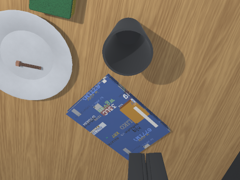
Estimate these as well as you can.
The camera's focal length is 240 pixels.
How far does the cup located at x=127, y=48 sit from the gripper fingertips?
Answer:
264 millimeters
